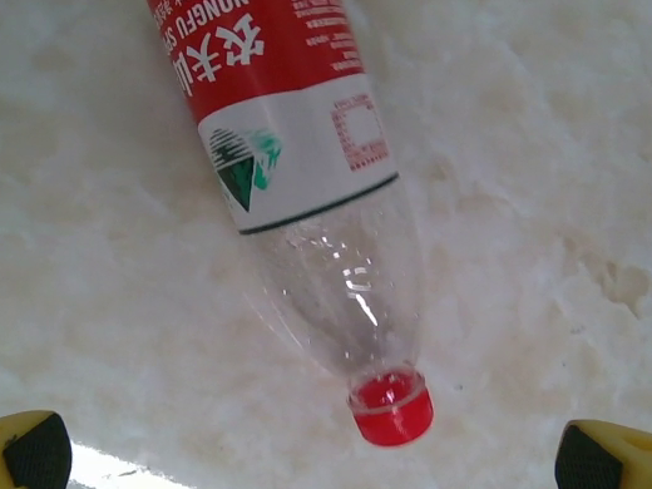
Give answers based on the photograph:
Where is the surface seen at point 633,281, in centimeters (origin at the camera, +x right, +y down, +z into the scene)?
(18.5, 2.2, 30.0)

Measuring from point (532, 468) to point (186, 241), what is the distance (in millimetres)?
229

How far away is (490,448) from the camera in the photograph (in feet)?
0.87

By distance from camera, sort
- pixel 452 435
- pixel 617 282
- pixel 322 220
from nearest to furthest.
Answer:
pixel 322 220 < pixel 452 435 < pixel 617 282

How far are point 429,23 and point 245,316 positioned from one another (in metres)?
0.16

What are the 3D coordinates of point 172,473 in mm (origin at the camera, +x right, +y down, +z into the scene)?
(-65, 96, 202)

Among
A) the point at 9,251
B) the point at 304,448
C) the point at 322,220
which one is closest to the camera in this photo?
the point at 322,220

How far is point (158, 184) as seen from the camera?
7.66 inches

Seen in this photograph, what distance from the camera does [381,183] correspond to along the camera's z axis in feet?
0.54

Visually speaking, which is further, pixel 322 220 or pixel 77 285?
pixel 77 285

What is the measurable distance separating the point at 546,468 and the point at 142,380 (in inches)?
9.08

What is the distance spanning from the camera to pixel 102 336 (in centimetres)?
18.9

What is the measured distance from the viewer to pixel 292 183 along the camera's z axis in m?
0.15

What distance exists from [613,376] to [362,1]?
0.26 metres

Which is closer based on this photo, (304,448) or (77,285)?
(77,285)

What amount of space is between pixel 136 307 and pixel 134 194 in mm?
45

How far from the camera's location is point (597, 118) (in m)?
0.28

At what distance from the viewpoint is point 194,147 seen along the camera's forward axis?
0.20 m

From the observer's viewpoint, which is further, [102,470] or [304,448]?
[304,448]

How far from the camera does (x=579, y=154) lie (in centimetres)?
27.7

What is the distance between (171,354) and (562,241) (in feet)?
0.70

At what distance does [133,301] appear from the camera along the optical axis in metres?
0.19

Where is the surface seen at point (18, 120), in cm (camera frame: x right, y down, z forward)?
(-11.2, -4.5, 17.5)
